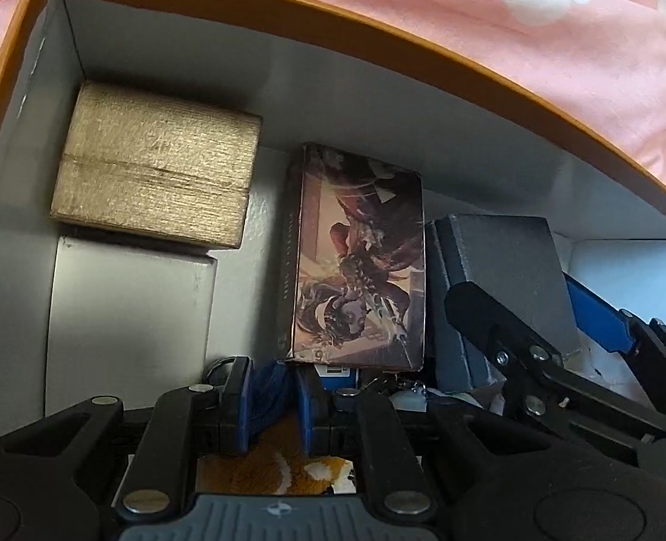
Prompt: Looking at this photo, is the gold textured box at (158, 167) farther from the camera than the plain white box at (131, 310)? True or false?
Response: false

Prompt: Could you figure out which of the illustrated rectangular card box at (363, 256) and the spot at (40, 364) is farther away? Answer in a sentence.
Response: My answer is the illustrated rectangular card box at (363, 256).

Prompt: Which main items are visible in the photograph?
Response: Gold box, pale plain box, illustrated box, dark box, open container, pink fabric, gripper

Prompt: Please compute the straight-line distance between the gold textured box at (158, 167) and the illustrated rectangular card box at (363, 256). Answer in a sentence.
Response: The distance is about 9.0 cm.

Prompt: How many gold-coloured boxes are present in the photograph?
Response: One

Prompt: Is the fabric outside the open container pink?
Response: Yes, the fabric outside the container is pink.

